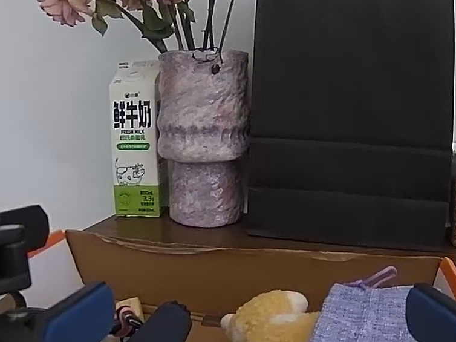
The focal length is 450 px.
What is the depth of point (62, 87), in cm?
77.5
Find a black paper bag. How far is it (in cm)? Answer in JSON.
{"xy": [349, 161], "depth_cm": 54.0}
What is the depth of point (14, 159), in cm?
84.8
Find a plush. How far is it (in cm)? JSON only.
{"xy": [268, 330], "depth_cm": 25.7}
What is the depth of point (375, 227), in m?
0.54
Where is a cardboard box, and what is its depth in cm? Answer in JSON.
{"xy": [211, 281], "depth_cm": 35.9}
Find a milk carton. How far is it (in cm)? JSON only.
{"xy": [138, 166], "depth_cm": 64.8}
